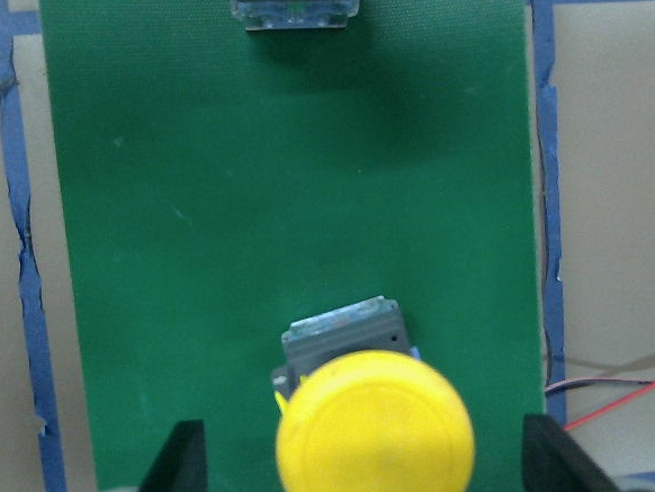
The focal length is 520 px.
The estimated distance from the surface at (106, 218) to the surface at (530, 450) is 13.9 centimeters.
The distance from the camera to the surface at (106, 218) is 16.0 centimeters.
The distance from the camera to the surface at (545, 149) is 23.9 centimeters.
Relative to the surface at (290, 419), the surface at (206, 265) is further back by 3.9 centimeters.
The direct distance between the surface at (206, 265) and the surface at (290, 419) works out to 6.0 centimeters.
